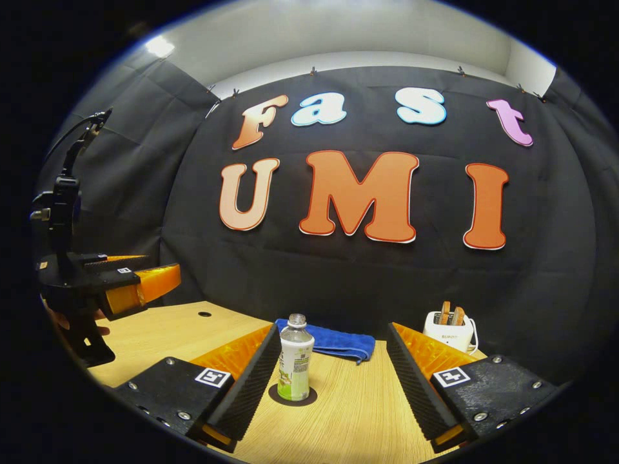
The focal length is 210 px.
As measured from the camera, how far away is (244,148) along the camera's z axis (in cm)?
76.0

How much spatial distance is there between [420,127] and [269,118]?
0.613m

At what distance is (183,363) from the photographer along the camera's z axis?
0.067 meters

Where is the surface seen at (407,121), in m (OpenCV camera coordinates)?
(0.314, -0.426, 0.539)

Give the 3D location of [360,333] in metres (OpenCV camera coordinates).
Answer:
(0.143, 0.343, 0.530)

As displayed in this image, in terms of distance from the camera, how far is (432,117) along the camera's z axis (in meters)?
0.507

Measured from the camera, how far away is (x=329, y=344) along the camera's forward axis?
1.528ft

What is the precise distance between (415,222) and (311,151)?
41.1 cm

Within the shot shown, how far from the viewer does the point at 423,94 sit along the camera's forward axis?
0.537 m

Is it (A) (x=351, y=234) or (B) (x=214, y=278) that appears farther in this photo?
(B) (x=214, y=278)

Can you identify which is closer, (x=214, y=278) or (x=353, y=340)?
(x=353, y=340)

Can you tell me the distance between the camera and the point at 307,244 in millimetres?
587

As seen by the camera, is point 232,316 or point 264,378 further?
point 232,316

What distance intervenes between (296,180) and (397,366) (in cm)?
60.5

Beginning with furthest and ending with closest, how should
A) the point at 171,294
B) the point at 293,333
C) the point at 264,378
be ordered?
the point at 171,294 > the point at 293,333 > the point at 264,378

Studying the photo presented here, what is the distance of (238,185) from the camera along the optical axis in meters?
0.722

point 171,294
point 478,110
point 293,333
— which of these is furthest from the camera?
point 171,294

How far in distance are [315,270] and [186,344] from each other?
17.28 inches

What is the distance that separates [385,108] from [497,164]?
0.443 meters

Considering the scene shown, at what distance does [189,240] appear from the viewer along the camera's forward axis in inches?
30.19

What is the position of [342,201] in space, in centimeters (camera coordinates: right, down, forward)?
(9.0, -9.6, 55.5)

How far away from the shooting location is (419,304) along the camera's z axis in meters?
0.464

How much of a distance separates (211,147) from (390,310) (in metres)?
1.033
